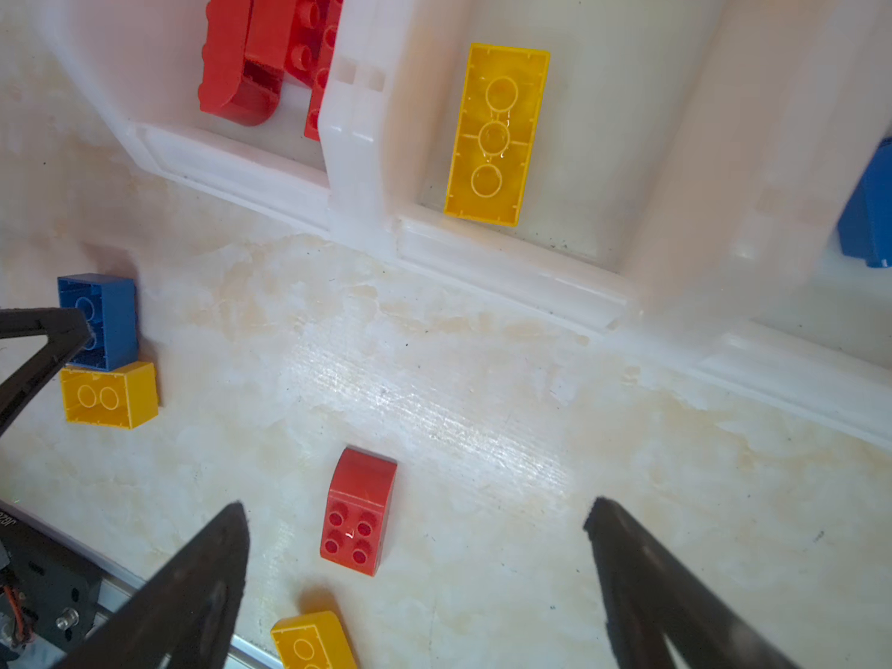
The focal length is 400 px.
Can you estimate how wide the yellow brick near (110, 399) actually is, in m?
0.031 m.
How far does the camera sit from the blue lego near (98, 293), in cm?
22.6 cm.
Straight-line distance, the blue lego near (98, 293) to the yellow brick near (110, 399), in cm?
5.8 cm.
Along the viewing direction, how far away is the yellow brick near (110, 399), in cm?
23.5 cm.
